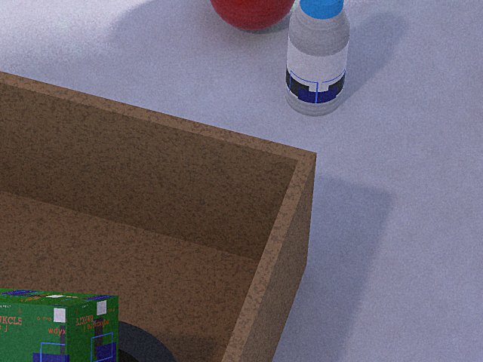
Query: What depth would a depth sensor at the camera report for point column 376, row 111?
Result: 1141 millimeters
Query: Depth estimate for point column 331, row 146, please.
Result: 1120 millimeters
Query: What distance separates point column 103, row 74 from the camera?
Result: 1159 millimeters
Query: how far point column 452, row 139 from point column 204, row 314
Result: 234 millimeters
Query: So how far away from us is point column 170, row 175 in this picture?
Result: 1010 millimeters
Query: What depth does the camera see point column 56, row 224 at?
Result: 1068 millimeters
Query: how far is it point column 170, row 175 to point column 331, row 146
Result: 157 millimeters
